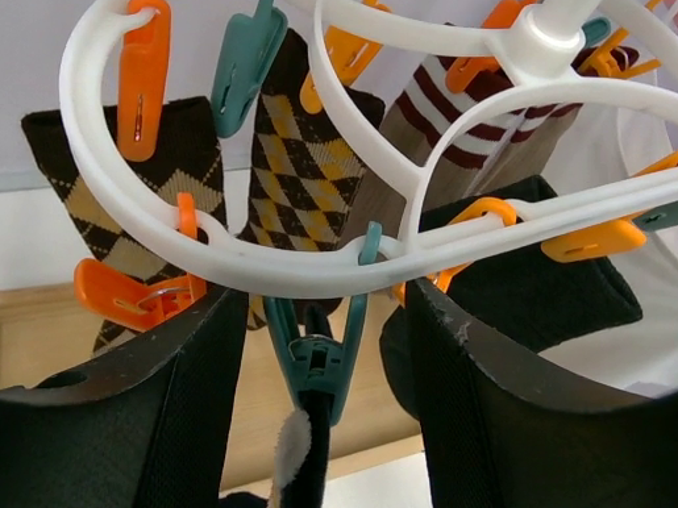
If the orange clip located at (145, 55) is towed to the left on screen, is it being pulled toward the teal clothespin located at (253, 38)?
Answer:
no
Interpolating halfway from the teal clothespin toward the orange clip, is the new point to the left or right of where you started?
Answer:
left
